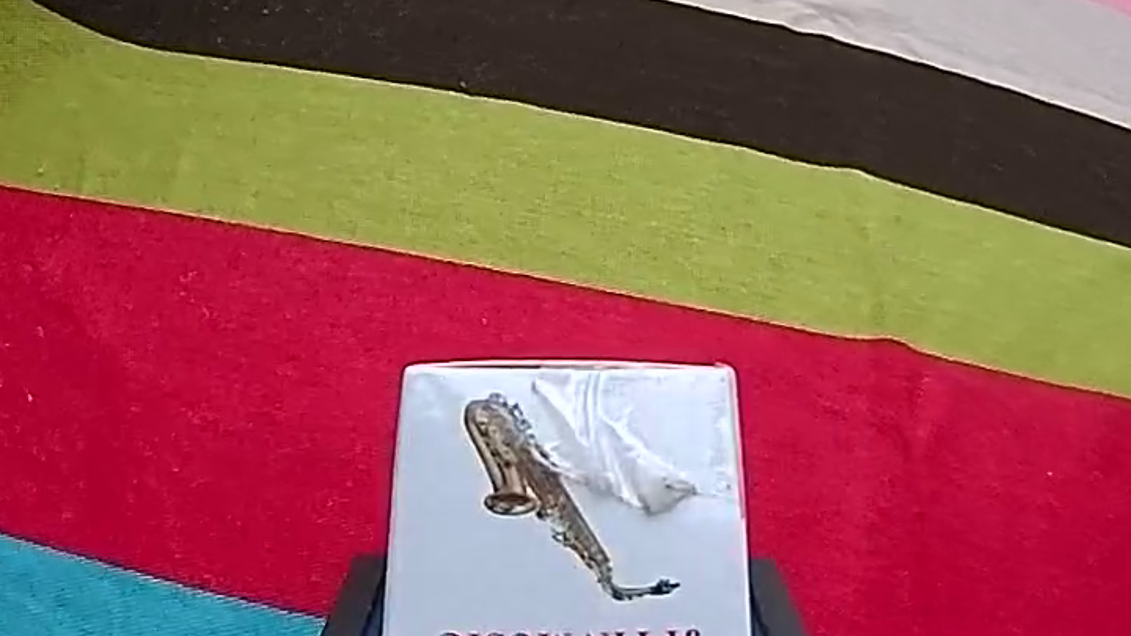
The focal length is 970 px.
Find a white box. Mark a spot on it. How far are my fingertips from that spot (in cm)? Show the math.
Where the fingertips would meet: pixel (556, 581), depth ≈ 13.1 cm
White box: pixel (570, 540), depth ≈ 10.1 cm
Ahead = object depth - fingertip depth = 10.1 - 13.1 = -3.0 cm
Right of the fingertips ≈ 0.2 cm
Down from the fingertips ≈ -1.2 cm
Straight-line distance = √(ahead² + right² + down²) = √((-3.0)² + 0.2² + (-1.2)²) = 3.2 cm
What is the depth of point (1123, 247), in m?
0.20
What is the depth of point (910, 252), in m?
0.18
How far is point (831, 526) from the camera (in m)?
0.15
